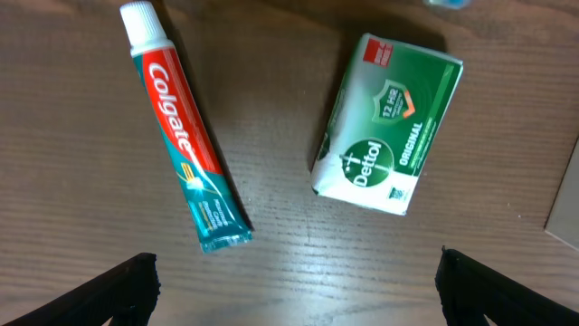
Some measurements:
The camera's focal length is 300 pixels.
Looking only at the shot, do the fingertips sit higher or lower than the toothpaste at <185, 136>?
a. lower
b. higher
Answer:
a
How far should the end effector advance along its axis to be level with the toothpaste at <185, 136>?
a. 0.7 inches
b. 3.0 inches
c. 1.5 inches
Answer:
b
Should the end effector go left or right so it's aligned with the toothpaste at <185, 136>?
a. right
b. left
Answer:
b
